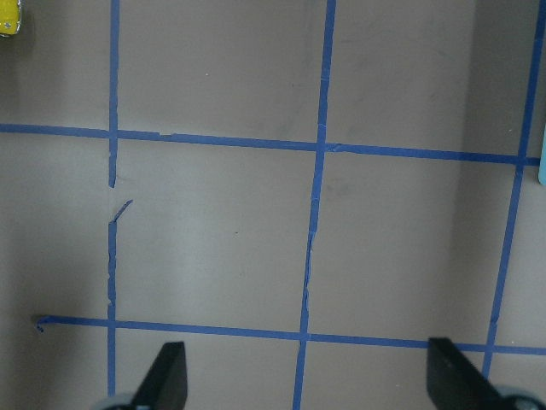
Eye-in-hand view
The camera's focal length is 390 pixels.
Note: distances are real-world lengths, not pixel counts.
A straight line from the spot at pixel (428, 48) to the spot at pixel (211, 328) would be 42.8 cm long.
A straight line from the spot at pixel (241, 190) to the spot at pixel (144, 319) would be 21.0 cm long.
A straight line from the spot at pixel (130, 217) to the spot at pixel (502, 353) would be 50.4 cm long.
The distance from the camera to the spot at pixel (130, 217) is 48.3 cm.
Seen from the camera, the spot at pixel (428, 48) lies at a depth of 44.8 cm.
